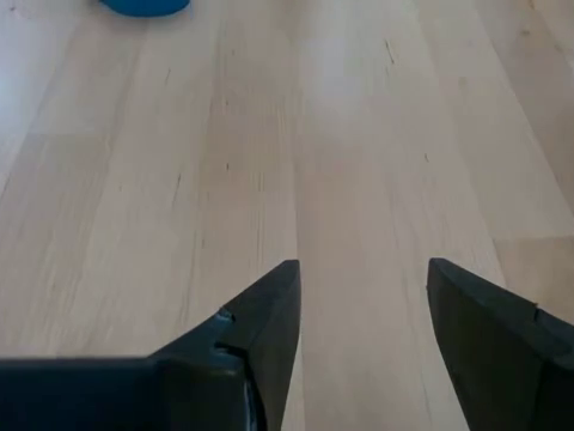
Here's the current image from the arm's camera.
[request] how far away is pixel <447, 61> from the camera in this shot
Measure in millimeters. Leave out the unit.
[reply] 249
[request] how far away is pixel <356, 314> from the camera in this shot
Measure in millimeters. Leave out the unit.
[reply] 162
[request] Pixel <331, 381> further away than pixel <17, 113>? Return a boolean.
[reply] false
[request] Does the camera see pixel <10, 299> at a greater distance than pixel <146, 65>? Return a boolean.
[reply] false
